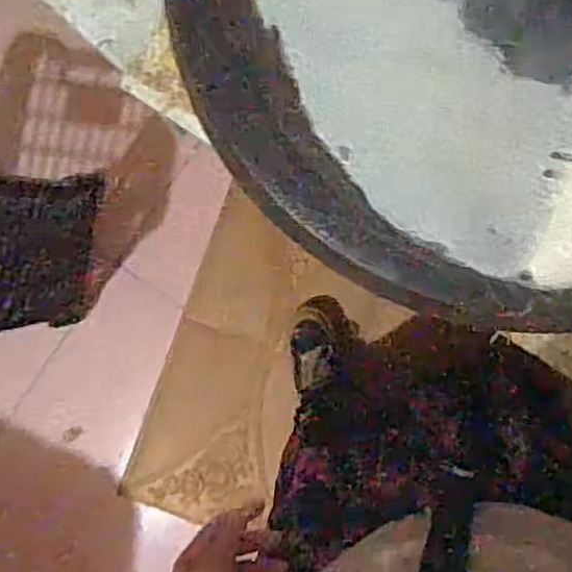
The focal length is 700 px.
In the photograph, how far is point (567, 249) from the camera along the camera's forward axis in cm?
45.3

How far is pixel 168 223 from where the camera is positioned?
1.45 metres

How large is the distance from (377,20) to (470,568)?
39.1 centimetres

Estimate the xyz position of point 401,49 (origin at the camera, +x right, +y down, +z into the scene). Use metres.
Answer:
(0.082, -0.168, 0.475)

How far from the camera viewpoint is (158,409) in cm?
147.8

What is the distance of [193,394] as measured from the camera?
148.8cm

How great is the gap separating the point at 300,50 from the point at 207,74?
0.07 m

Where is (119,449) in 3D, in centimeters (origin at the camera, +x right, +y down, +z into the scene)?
(-29.0, 29.0, 147.5)

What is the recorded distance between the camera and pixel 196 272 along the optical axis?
1478 mm

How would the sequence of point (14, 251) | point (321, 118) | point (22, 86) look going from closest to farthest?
point (321, 118)
point (14, 251)
point (22, 86)

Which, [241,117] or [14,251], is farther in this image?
[14,251]

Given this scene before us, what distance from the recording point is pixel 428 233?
19.18 inches

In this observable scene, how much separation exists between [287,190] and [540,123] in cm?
18.7

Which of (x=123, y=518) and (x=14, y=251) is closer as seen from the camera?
(x=14, y=251)

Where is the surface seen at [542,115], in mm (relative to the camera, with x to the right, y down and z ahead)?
(179, -118, 456)

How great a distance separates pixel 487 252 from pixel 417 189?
67 mm

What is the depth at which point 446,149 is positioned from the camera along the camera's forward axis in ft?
1.58

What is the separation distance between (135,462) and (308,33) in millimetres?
1142

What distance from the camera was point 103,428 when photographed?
1.47m

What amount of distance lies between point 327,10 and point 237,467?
43.30 inches

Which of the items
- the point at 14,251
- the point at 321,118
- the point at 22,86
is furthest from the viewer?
the point at 22,86

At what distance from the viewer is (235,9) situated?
0.50m
